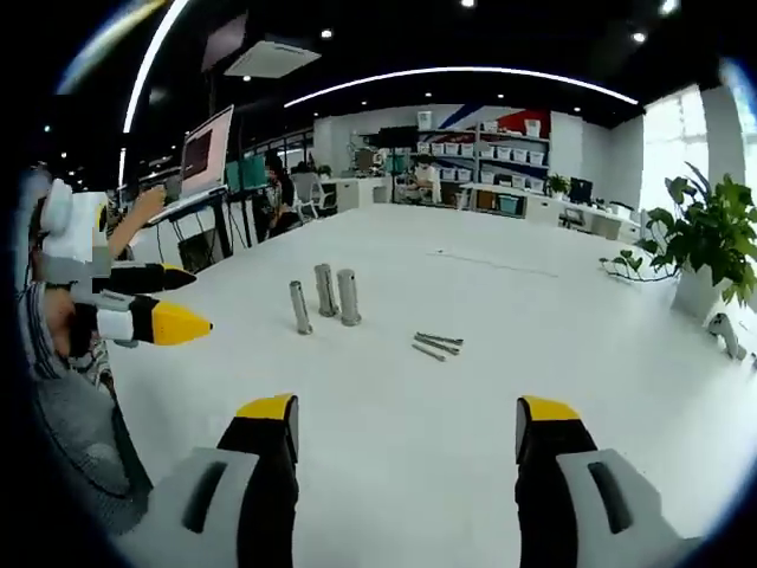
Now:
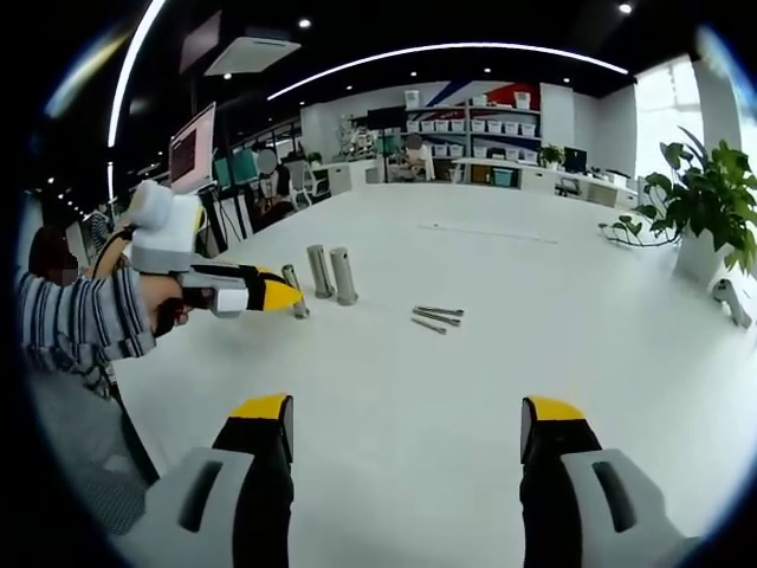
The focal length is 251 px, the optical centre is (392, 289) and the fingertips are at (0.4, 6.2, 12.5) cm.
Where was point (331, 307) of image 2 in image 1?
[335, 326]
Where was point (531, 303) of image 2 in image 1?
[529, 335]
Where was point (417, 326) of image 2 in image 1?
[417, 352]
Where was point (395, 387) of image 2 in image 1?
[395, 408]
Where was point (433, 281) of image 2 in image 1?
[435, 308]
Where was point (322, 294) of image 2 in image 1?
[326, 312]
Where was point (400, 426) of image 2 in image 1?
[398, 445]
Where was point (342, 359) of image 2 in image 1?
[344, 377]
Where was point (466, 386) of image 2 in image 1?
[462, 411]
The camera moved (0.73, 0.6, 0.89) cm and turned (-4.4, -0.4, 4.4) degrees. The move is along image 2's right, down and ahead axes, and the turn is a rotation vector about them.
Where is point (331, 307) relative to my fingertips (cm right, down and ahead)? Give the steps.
Match in image 1: (335, 326)
Lens distortion: small
Corrected for the turn = (335, 326) rotated by (4.4, 0.4, -4.4) degrees = (340, 311)
Shift in x = 340 − 331 = 9 px, too small to triangulate
Estimated depth ≈ 28.7 cm
Right of the camera ≈ -7.2 cm
Down from the camera ≈ 2.1 cm
Offset = (right, down, depth) − fingertips = (-7.2, 2.1, 28.7) − (0.4, 6.2, 12.5) = (-7.6, -4.1, 16.2) cm
Would the fingertips close on that exact spot? no
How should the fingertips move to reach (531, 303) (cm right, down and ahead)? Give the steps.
Match in image 1: (529, 335)
Lens distortion: too large to triangulate
Estimated depth ≈ 26.1 cm
Right of the camera ≈ 16.2 cm
Down from the camera ≈ 1.6 cm
Offset = (right, down, depth) − fingertips = (16.2, 1.6, 26.1) − (0.4, 6.2, 12.5) = (15.8, -4.6, 13.6) cm
Would the fingertips close on that exact spot? no
